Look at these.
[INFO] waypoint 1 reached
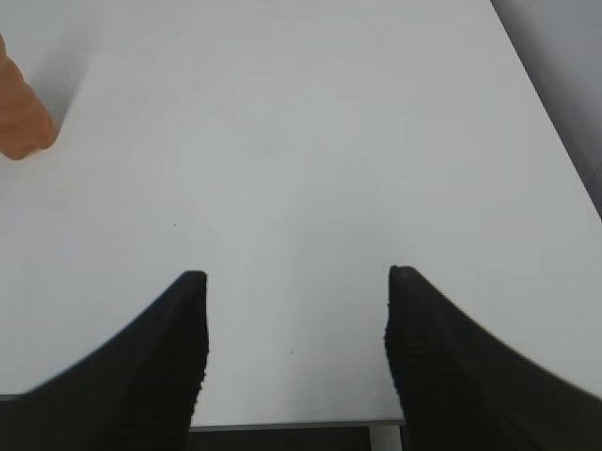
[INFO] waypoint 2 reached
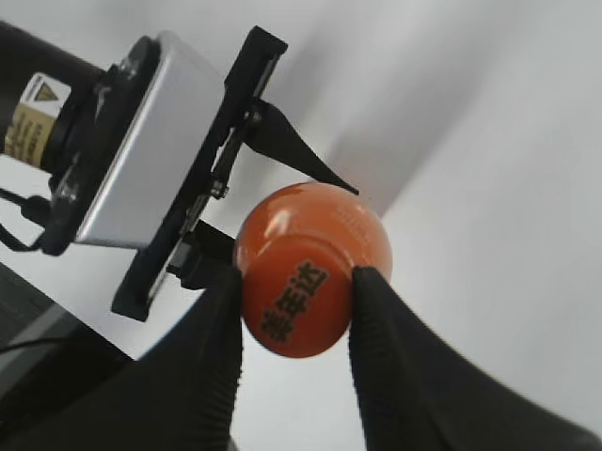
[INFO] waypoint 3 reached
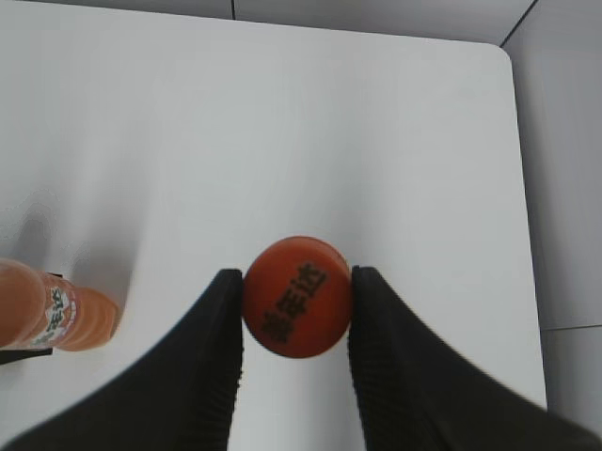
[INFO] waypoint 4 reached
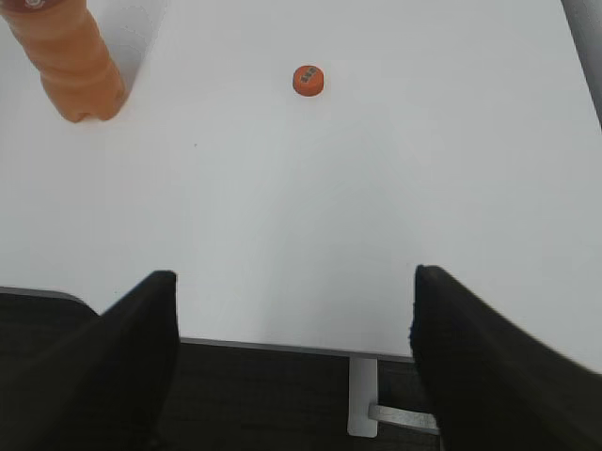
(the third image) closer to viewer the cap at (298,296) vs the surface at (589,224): cap at (298,296)
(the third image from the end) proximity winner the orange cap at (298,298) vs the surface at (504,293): orange cap at (298,298)
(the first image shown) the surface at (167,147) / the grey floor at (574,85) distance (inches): 17.3
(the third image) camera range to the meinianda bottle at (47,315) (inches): 12.1
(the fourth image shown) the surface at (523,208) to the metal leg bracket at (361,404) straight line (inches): 28.5
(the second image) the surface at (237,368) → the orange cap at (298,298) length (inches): 0.8
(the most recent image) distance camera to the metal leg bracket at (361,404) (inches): 38.7
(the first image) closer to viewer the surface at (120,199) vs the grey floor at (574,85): surface at (120,199)
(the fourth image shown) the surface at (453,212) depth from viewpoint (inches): 15.1
